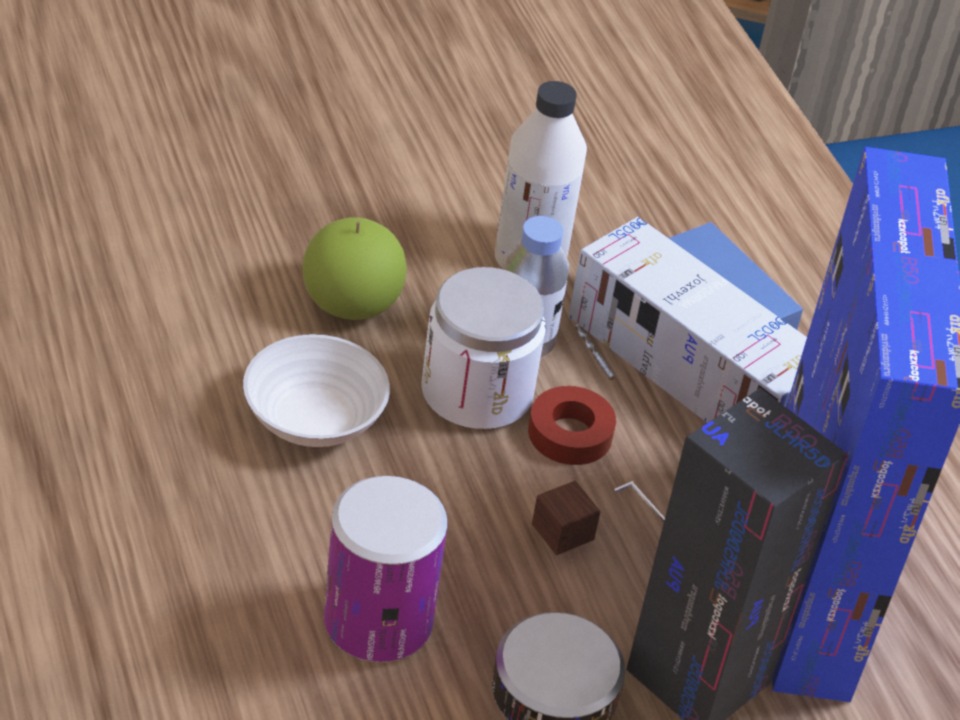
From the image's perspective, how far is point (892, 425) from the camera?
3.817ft

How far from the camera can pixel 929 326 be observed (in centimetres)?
117.5

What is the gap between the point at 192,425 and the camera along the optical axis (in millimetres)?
1465

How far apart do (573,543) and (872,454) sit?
0.29 m

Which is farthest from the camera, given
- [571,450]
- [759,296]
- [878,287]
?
[759,296]

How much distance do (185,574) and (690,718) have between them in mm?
354

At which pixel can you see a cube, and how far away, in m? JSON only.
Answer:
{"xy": [565, 517], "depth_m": 1.395}

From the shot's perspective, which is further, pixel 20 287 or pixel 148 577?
pixel 20 287

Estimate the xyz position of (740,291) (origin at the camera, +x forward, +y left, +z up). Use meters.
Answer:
(1.525, -0.199, 0.052)

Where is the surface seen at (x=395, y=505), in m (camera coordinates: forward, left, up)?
(1.283, 0.054, -0.093)

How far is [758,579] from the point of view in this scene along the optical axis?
1.21 m

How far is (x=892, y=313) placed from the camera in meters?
1.18

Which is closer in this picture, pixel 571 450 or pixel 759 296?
pixel 571 450

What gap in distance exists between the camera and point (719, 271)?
1608 millimetres

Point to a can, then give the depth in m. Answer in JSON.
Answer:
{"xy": [557, 670], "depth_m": 1.296}

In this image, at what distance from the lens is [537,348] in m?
1.46

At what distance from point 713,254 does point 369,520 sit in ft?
1.56

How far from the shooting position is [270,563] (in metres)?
1.38

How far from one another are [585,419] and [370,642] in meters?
0.28
